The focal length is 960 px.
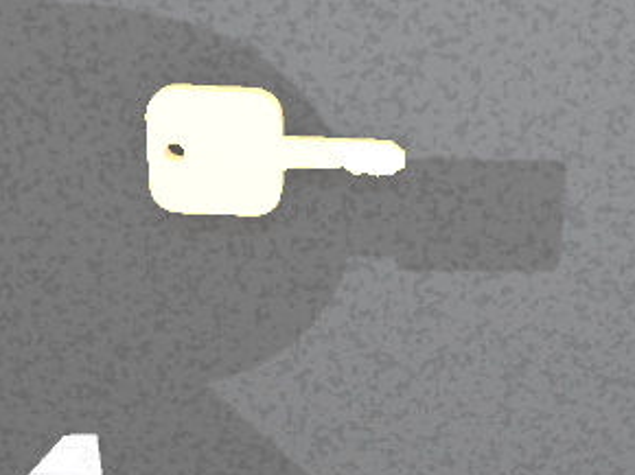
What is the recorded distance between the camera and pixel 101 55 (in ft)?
0.62

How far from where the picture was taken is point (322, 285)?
0.21 metres

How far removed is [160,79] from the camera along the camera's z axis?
19.1 centimetres

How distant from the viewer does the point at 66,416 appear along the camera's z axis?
23.0cm

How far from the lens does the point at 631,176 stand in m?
0.19

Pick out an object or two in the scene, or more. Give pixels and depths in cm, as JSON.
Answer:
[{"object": "key", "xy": [239, 149], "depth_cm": 19.3}]
